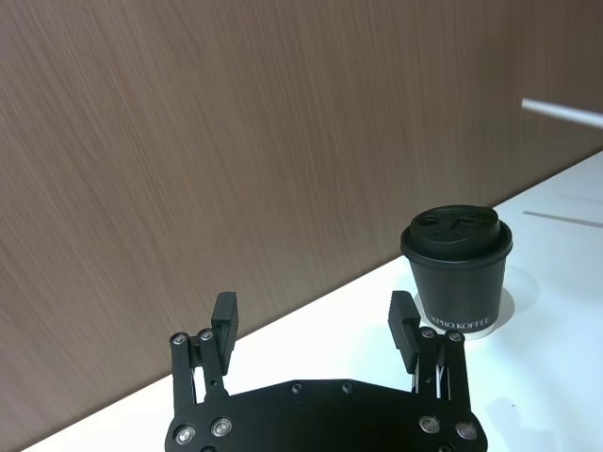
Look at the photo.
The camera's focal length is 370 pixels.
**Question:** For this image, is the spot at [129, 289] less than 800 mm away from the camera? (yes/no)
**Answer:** yes

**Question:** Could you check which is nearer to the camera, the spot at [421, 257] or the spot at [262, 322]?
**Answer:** spot at [421, 257]

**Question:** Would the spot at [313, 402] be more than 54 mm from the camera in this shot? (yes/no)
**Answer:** yes

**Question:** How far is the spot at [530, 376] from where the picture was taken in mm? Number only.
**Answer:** 291

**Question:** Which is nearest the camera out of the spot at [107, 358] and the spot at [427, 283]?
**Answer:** spot at [427, 283]

